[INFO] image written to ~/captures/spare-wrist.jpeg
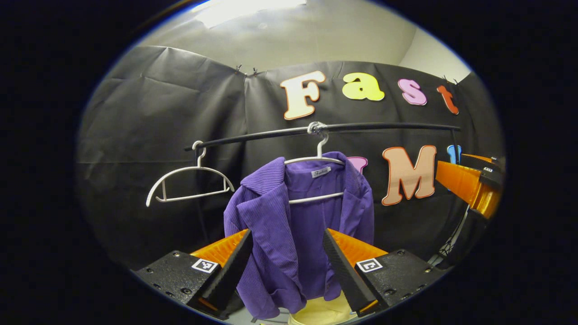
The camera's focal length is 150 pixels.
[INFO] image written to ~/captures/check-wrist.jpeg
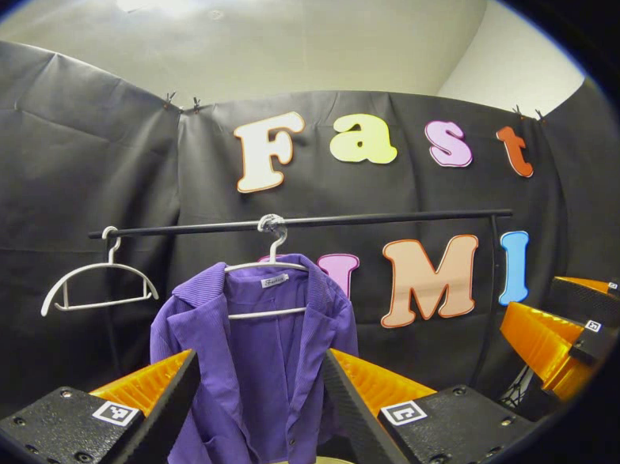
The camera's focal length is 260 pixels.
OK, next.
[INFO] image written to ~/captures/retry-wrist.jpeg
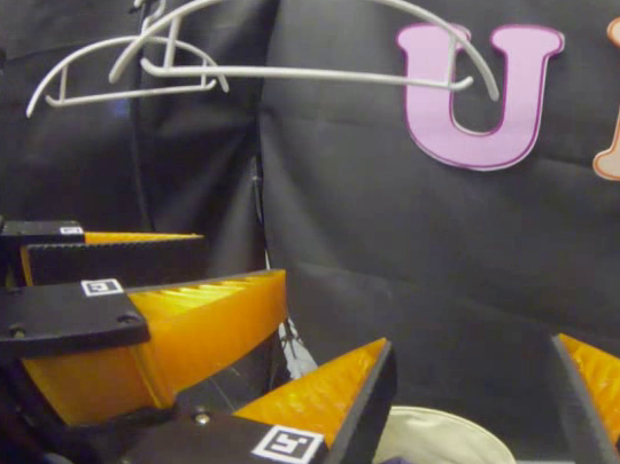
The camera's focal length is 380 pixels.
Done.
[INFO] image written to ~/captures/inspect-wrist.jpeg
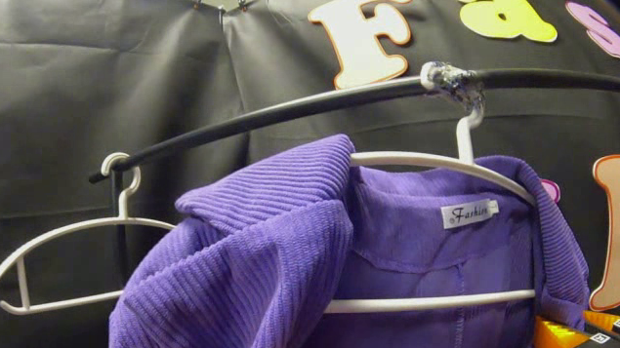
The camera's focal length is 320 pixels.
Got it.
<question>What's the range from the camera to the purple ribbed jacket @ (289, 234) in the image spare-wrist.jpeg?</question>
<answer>7.9 in</answer>
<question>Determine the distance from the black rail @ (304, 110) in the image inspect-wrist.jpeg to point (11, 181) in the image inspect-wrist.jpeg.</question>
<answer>16.3 in</answer>
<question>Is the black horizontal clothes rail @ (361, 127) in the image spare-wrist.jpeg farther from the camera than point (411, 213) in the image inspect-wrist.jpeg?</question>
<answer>Yes</answer>
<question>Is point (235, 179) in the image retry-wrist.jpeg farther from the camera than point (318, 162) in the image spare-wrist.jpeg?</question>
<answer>Yes</answer>
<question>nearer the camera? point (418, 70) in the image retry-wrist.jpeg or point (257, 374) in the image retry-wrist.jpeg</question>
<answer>Point (418, 70) in the image retry-wrist.jpeg</answer>
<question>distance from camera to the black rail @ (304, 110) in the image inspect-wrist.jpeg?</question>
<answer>9.5 in</answer>
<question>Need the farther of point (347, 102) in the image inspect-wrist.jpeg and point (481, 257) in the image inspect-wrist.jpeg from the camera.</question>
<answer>Point (347, 102) in the image inspect-wrist.jpeg</answer>
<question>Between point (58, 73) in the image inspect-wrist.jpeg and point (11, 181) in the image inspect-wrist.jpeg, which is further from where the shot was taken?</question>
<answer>Point (58, 73) in the image inspect-wrist.jpeg</answer>
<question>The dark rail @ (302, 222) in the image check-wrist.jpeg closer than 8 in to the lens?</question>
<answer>No</answer>
